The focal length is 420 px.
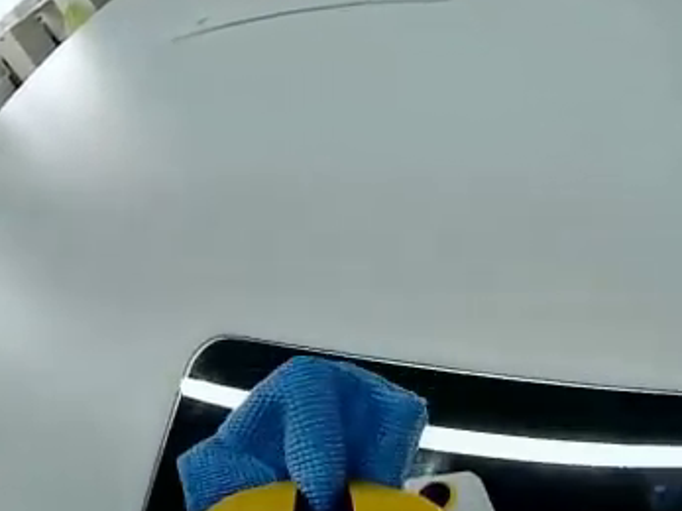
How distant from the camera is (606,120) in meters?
0.200

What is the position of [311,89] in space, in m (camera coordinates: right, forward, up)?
(-0.018, 0.263, 0.113)

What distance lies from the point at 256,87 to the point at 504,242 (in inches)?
8.18

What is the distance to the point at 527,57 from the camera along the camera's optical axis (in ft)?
0.800

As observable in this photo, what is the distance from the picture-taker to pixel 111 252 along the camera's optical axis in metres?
0.222

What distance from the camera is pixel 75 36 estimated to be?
63.9 centimetres

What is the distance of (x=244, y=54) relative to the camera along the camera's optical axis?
0.321 m

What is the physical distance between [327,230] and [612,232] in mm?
135

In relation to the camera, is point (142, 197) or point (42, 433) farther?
point (142, 197)

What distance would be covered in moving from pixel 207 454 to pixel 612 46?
0.369 metres

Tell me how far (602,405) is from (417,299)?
0.085 metres

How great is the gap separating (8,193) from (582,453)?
485 mm

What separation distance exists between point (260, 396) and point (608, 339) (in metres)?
0.132

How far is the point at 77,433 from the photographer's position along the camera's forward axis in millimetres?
160

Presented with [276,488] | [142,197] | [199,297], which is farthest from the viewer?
[142,197]

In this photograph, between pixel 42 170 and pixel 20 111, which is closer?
pixel 42 170

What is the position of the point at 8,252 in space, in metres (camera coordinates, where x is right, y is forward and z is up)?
(-0.269, 0.258, 0.010)

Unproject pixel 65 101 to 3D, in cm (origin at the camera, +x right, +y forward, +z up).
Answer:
(-33.1, 40.3, 20.3)

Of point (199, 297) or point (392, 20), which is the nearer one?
point (199, 297)

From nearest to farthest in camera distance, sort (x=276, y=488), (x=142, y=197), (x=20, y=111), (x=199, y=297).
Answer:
(x=276, y=488)
(x=199, y=297)
(x=142, y=197)
(x=20, y=111)

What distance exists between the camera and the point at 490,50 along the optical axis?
0.838 ft

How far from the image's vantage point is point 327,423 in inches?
3.93

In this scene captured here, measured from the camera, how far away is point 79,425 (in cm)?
16.2
